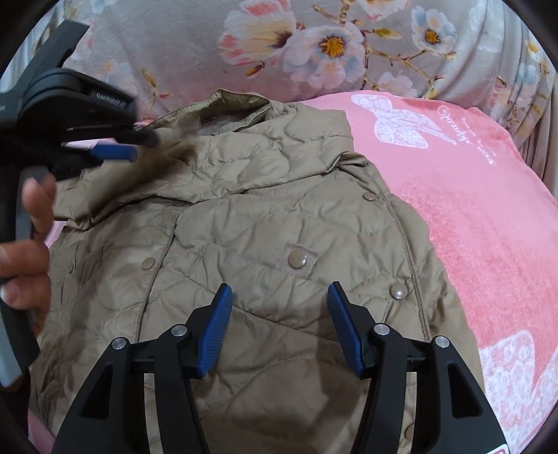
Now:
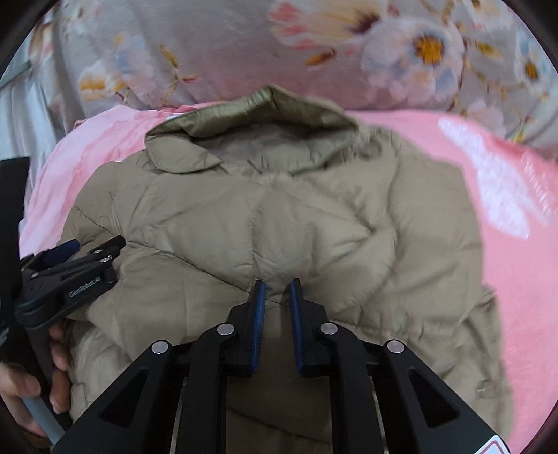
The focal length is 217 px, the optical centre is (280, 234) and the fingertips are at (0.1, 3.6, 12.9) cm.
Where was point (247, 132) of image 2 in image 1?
[209, 121]
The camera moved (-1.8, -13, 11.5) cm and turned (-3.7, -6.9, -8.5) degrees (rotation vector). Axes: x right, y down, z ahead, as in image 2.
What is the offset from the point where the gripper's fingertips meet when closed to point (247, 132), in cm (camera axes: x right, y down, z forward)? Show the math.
Match in image 1: (209, 121)
Lens distortion: too large to triangulate
Estimated depth ≈ 24.4 cm
Right of the camera ≈ -4.0 cm
Down from the camera ≈ -12.5 cm
Offset = (right, down, depth) − fingertips = (-4.0, -12.5, 24.4) − (0.1, 3.6, 12.9) = (-4.1, -16.1, 11.5) cm
Is that point where the fingertips would close? no
